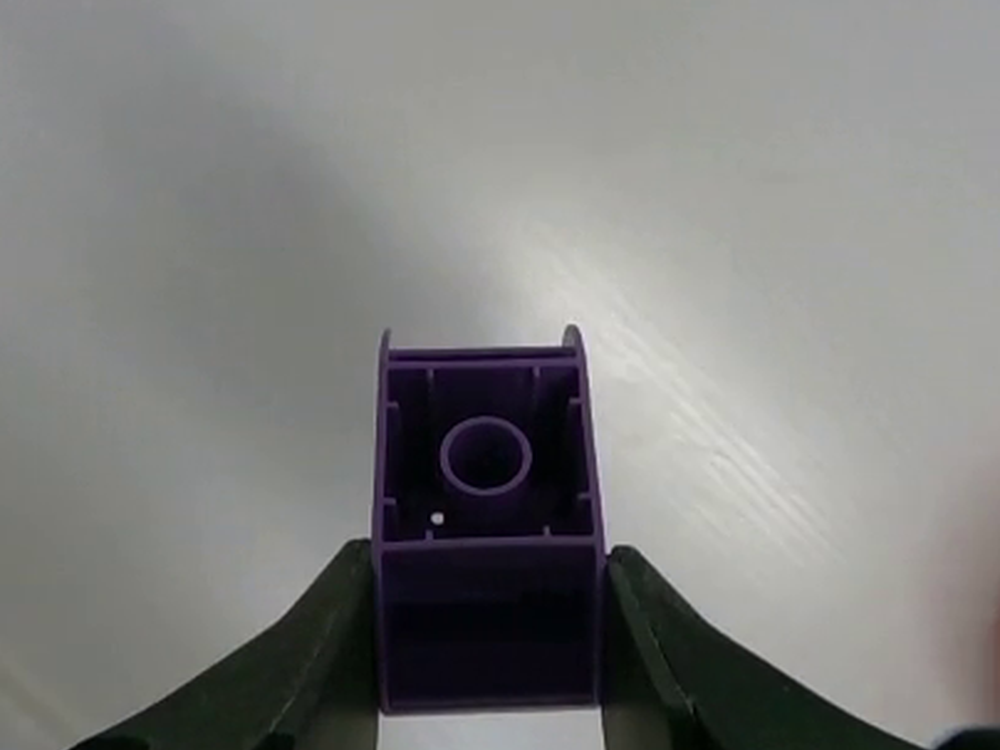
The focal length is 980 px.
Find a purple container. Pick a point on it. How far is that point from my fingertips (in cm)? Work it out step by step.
Where the fingertips would meet: pixel (492, 560), depth ≈ 14.9 cm
Purple container: pixel (483, 511), depth ≈ 14.5 cm
Forward = object depth - fingertip depth = 14.5 - 14.9 = -0.4 cm
Right of the fingertips ≈ -0.1 cm
Down from the fingertips ≈ -0.8 cm
Distance = √(forward² + right² + down²) = √((-0.4)² + (-0.1)² + (-0.8)²) = 0.9 cm
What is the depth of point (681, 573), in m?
0.377
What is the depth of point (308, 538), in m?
0.369
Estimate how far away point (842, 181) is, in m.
0.358
